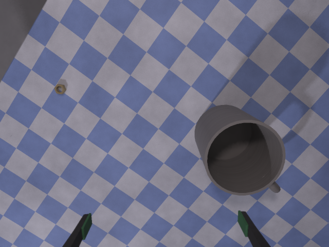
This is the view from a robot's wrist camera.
On the wrist cam picture, the nut is away from where the fingers aim, vertically, by 6.5 cm up.
The horizontal offset in the image from the tool tip to the mug is 11.2 cm right.
Along the tool axis, the nut sits beyond the tool tip by 20.5 cm.
To line up with the nut, the gripper must shift left.
